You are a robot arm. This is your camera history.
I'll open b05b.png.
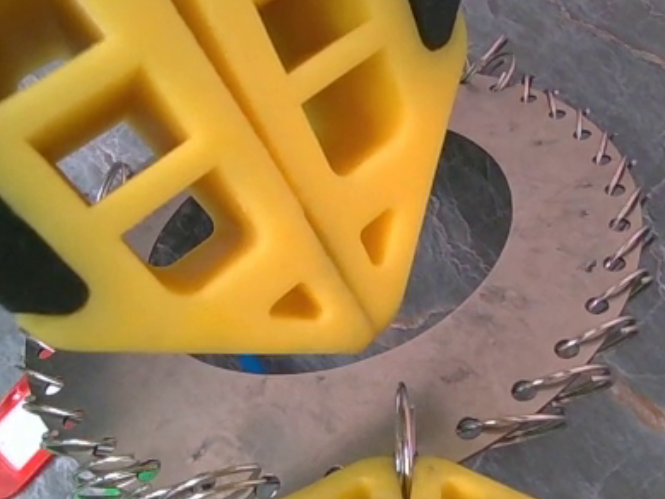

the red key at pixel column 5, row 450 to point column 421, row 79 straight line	16.2 cm
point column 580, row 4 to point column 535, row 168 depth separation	6.6 cm
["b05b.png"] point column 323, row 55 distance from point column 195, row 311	2.8 cm
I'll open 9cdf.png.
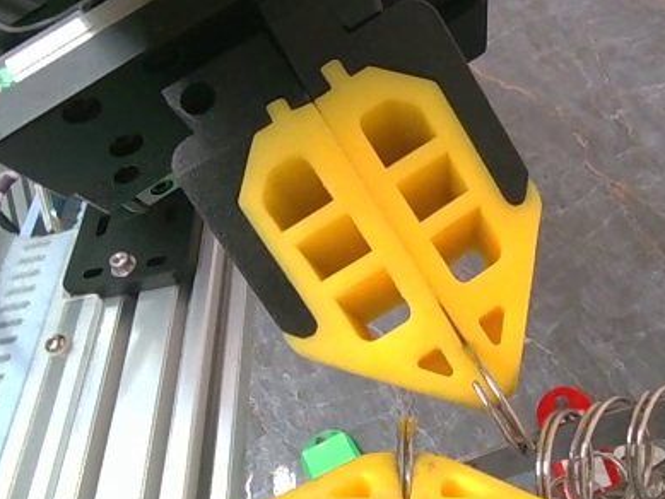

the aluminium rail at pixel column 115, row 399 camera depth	32.5 cm
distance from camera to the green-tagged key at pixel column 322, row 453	26.8 cm
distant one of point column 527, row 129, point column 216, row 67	Point column 527, row 129
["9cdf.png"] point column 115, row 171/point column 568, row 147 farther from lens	Point column 568, row 147
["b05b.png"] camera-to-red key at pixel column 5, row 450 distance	18.3 cm
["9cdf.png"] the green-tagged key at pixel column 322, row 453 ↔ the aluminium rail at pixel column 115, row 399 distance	11.2 cm
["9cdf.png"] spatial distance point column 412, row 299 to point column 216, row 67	5.3 cm
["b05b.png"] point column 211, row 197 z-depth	6.8 cm
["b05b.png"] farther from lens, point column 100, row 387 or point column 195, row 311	Point column 100, row 387
